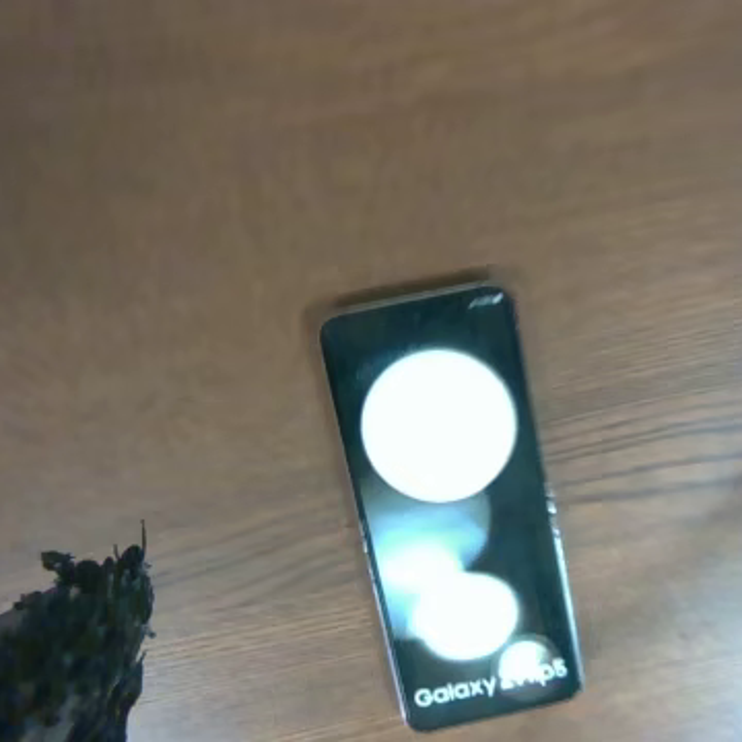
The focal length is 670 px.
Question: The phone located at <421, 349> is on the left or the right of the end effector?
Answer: Left

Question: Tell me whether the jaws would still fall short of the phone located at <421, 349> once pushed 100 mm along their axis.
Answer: Yes

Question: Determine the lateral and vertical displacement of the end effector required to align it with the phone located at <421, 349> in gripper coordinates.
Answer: Left by 18 mm, down by 27 mm

